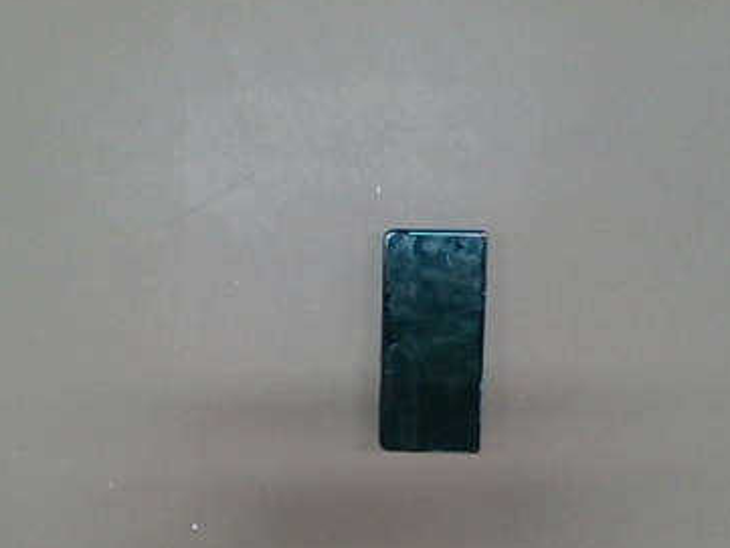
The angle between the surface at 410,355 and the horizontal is 5 deg.
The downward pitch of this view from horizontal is 88 deg.
